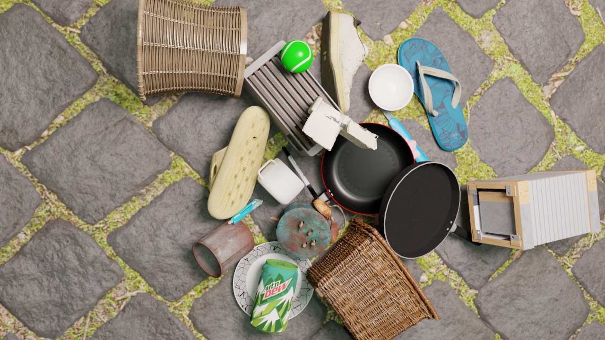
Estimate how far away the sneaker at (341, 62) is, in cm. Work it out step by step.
Edge pixels: (349, 14), (341, 111)
Actual span across the view ≈ 22.5 cm
Apparent span = sqrt((349 - 341)^2 + (111 - 14)^2) = 97 px
Focal length ≈ 430 px
Depth = focal length * actual span / apparent span = 430 * 22.5 / 97 = 99.7 cm
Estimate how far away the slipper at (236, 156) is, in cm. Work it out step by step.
Edge pixels: (253, 105), (219, 219)
Actual span across the view ≈ 26.5 cm
Apparent span = sqrt((253 - 219)^2 + (219 - 105)^2) = 119 px
Depth = focal length * actual span / apparent span = 430 * 26.5 / 119 = 95.8 cm
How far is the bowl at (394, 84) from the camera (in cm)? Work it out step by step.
Edge pixels: (391, 63), (391, 111)
Actual span across the view ≈ 11.4 cm
Apparent span = 111 - 63 = 48 px
Depth = focal length * actual span / apparent span = 430 * 11.4 / 48 = 102.1 cm
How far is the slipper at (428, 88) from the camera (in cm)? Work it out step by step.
Edge pixels: (410, 38), (463, 145)
Actual span across the view ≈ 28.8 cm
Apparent span = sqrt((463 - 410)^2 + (145 - 38)^2) = 119 px
Depth = focal length * actual span / apparent span = 430 * 28.8 / 119 = 104.1 cm
